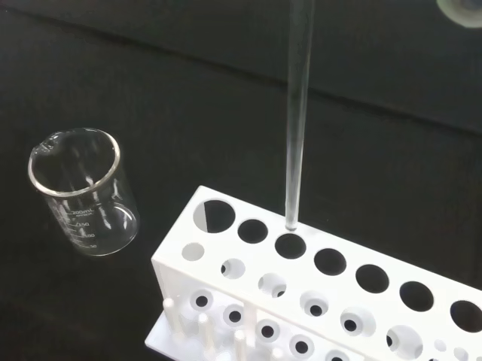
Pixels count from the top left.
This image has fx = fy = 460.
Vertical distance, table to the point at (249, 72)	0 cm
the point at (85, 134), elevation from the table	9 cm
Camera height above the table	37 cm
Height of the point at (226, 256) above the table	9 cm
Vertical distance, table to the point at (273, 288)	7 cm
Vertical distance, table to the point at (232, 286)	9 cm
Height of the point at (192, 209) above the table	9 cm
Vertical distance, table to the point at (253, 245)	9 cm
